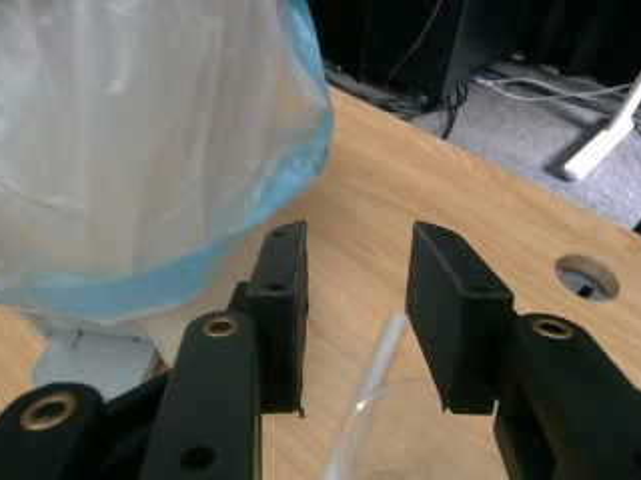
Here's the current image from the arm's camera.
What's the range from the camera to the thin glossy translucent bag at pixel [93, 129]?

Maybe 0.132 m.

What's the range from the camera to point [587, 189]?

Maybe 1.413 m.

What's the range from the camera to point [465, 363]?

Maybe 0.078 m.

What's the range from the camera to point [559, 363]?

Maybe 0.062 m.

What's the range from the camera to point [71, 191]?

Maybe 0.140 m.

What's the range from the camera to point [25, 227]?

Maybe 0.153 m.

